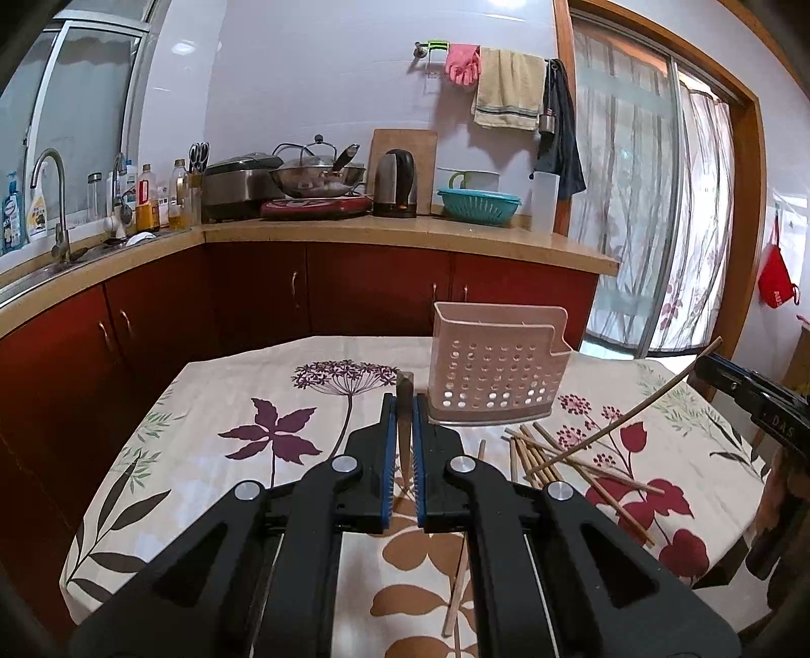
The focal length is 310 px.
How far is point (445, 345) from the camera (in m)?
0.340
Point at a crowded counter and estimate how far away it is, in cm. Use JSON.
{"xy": [405, 233], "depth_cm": 67.3}
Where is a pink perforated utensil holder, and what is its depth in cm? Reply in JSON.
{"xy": [499, 375], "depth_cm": 36.0}
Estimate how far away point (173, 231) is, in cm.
75.6
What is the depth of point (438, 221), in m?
0.925
